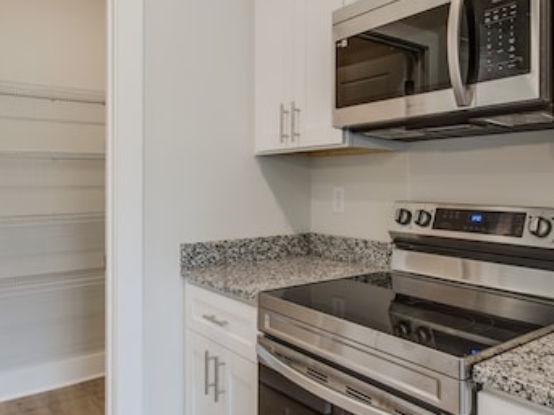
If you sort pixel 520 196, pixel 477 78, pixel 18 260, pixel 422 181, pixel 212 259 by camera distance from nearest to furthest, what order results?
1. pixel 477 78
2. pixel 520 196
3. pixel 422 181
4. pixel 212 259
5. pixel 18 260

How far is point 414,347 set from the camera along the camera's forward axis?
1.07m

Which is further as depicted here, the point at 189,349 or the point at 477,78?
the point at 189,349

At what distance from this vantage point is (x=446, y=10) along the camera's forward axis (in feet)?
4.21

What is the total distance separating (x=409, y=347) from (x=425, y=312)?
31 cm

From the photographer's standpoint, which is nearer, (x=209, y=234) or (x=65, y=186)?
(x=209, y=234)

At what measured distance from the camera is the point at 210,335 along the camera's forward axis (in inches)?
77.4

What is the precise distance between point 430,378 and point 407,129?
879 millimetres

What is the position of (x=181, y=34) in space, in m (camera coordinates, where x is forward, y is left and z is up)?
(2.12, 0.38, 0.71)

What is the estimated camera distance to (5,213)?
323cm

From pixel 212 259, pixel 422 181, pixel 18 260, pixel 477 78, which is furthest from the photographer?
pixel 18 260

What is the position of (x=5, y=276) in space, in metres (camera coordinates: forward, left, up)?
(3.26, 1.52, -0.38)

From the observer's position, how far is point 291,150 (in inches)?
81.5

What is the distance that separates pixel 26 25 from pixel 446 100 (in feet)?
9.29

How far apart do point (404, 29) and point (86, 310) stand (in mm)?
2844

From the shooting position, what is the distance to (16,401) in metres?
3.25

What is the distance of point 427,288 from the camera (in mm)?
1619

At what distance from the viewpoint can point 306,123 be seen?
1.96m

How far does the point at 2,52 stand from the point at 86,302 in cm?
158

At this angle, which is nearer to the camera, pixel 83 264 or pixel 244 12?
pixel 244 12

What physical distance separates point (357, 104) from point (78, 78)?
2.35 m

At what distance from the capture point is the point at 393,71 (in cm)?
149

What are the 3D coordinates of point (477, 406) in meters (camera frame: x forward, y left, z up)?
(0.98, -0.40, -0.39)
